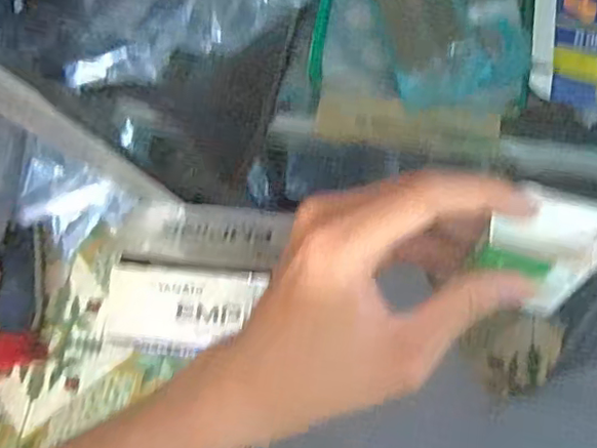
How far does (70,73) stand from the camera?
2.036ft

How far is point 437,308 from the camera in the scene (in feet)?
0.860

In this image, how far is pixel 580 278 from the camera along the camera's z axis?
0.258m

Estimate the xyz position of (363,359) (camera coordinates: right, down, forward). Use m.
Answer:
(0.028, 0.052, 0.253)

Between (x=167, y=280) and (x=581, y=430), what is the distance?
55.4 cm

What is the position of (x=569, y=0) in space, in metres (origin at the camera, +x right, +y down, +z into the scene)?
(0.275, -0.227, 0.573)

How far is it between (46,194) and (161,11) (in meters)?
0.494

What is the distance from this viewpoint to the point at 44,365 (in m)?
1.090

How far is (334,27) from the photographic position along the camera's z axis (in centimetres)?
66.4

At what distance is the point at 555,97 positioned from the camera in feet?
1.811

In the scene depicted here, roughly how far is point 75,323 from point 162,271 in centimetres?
30.0

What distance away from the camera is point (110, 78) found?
0.615 m

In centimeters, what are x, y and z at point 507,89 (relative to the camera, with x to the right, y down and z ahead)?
(21.8, -14.1, 60.7)

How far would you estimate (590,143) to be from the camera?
1.837ft

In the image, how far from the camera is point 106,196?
1.034 metres
